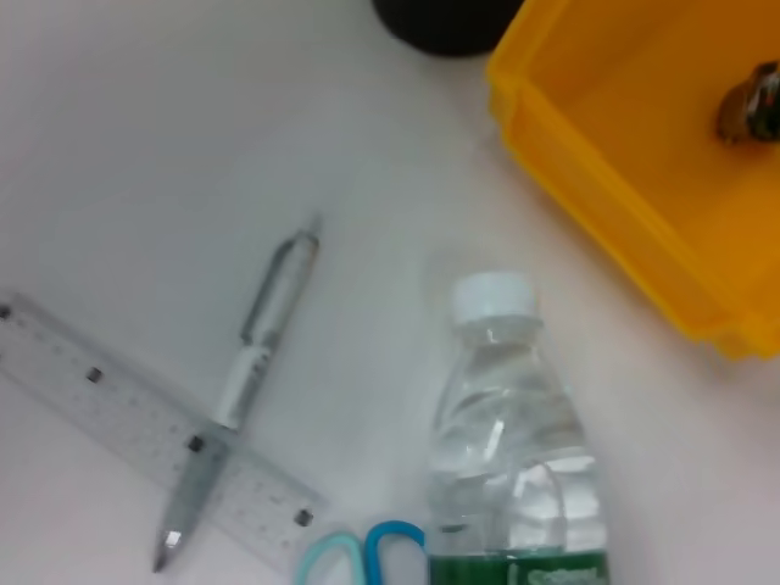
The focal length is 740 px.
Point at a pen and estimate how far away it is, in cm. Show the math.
Pixel: (290, 267)
Endpoints: (223, 387), (253, 401)
Size in pixels = sqrt((253 - 223)^2 + (401 - 387)^2) = 33 px
Physical size: about 1.3 cm
Depth = focal length * physical size / size in pixels = 740 * 1.3 / 33 = 29.2 cm
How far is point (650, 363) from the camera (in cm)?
29.4
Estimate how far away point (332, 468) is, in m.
0.281
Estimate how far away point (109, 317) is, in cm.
29.7
